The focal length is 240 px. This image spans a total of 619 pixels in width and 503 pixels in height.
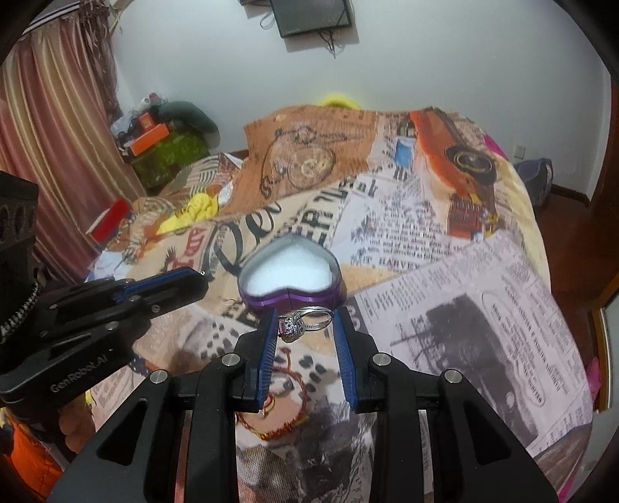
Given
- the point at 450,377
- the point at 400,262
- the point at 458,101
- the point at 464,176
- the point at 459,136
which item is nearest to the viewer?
the point at 450,377

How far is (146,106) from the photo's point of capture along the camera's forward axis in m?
1.14

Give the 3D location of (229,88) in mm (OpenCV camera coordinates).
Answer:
(-480, -1104, 1246)

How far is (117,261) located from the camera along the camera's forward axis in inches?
26.56

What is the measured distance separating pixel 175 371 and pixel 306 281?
15.8 centimetres

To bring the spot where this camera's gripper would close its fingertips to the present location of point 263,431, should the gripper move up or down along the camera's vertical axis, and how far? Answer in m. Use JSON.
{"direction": "down", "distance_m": 0.088}

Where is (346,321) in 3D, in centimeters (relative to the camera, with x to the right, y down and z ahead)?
(2.0, 3.0, 10.3)

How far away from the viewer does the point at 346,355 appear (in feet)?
0.28

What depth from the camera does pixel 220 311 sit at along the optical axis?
25.5cm

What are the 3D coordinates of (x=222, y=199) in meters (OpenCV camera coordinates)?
(-0.247, -0.175, 0.702)

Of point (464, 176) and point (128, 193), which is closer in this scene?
point (464, 176)

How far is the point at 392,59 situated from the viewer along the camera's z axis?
0.88m

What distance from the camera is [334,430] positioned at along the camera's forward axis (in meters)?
0.13

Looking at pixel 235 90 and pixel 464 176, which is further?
pixel 235 90

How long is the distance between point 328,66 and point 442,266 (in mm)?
1327

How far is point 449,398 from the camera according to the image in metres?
0.05

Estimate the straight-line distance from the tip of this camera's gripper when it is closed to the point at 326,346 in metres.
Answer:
0.08

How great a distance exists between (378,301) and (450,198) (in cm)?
33.2

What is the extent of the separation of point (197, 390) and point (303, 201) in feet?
1.14

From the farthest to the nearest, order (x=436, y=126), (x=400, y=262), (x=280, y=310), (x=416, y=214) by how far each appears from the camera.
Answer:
(x=436, y=126) → (x=416, y=214) → (x=400, y=262) → (x=280, y=310)

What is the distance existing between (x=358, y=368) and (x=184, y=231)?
0.40m

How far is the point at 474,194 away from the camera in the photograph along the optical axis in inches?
16.84

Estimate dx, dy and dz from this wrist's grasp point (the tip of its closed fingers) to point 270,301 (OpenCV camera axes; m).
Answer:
(-0.029, 0.006, 0.084)

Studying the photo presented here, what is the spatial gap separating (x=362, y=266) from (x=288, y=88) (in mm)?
1384

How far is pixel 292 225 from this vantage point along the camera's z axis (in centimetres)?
32.4

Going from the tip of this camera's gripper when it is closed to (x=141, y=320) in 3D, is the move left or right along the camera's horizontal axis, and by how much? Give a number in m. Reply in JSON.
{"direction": "left", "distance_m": 0.082}

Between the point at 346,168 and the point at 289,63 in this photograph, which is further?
the point at 289,63
